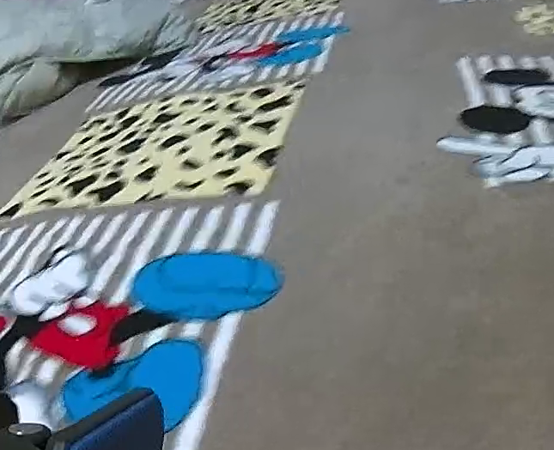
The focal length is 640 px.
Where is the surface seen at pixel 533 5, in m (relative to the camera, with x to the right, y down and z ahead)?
(0.363, -0.324, 0.836)

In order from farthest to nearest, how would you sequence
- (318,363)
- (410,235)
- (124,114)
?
(124,114), (410,235), (318,363)

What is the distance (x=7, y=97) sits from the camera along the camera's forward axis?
0.921 m

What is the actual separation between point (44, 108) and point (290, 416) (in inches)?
30.90

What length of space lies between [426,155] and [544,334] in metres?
0.236

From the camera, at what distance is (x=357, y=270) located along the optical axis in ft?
1.357

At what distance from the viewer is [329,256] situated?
43.4 centimetres

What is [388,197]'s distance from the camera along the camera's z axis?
1.579 ft

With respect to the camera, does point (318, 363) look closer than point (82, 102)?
Yes

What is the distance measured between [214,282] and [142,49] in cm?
70.5

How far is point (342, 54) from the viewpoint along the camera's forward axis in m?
0.797

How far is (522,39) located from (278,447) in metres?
0.609

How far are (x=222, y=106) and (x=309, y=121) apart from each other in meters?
0.141

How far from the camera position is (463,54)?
0.712m

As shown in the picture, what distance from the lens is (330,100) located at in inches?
26.37

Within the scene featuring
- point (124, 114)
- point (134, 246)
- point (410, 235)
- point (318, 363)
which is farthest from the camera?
point (124, 114)

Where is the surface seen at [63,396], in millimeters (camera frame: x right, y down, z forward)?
(-136, 104, 374)

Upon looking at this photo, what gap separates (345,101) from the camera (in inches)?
26.05

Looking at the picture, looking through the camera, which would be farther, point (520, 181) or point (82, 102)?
point (82, 102)

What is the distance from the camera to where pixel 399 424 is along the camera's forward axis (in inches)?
11.84

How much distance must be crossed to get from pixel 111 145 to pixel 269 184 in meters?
0.264

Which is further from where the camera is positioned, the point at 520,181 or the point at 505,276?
the point at 520,181

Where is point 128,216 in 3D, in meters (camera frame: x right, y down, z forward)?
(-0.130, -0.008, 0.550)
